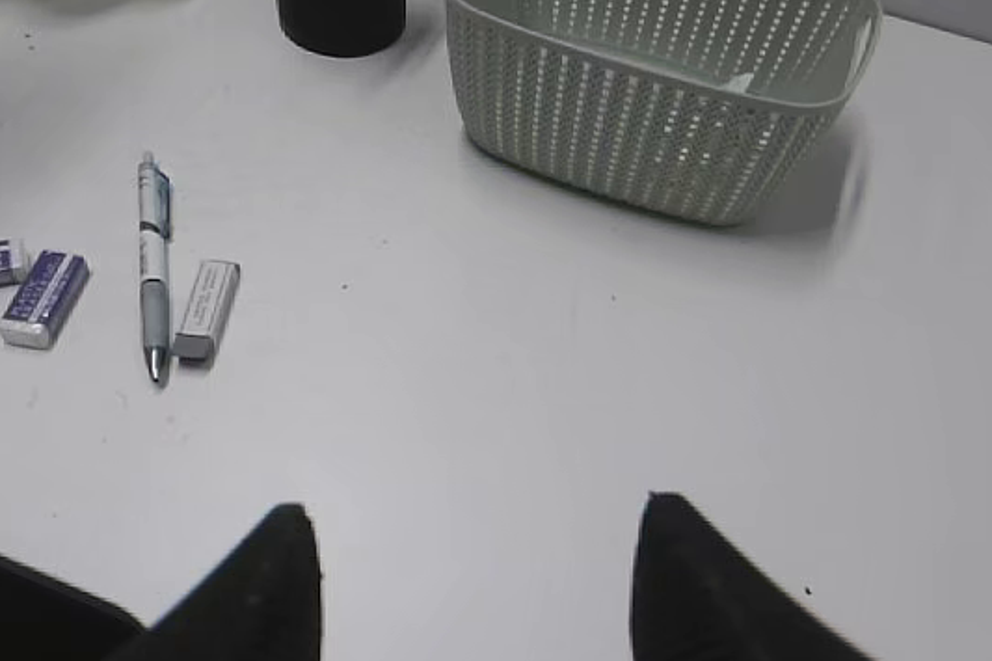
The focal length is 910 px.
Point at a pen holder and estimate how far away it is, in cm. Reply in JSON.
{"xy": [341, 12], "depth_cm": 51.9}
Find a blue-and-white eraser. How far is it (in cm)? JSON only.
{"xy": [47, 296], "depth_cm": 40.0}
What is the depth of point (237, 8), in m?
0.56
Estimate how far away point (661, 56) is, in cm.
54.7
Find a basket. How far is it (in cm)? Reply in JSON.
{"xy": [663, 88], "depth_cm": 40.9}
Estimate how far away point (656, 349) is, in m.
0.43
